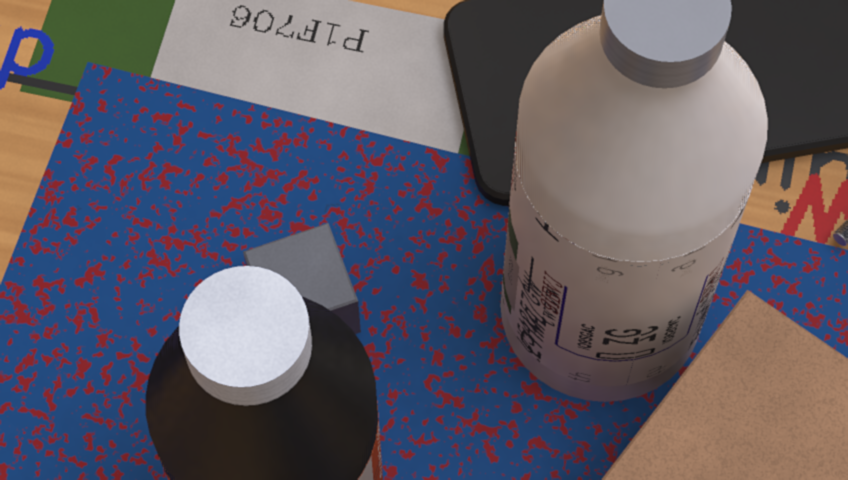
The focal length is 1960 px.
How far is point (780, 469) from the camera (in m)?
0.545
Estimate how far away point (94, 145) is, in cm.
65.9
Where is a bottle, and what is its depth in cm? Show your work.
Pixel: (627, 194)
Endpoints: (511, 186), (744, 208)
Size in the image = sqrt((744 - 511)**2 + (208 - 186)**2) = 234 px
Real size ~ 6.4 cm
Depth = focal length * real size / size in the image = 1960 * 6.4 / 234 = 53.6 cm
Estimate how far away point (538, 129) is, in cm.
50.4
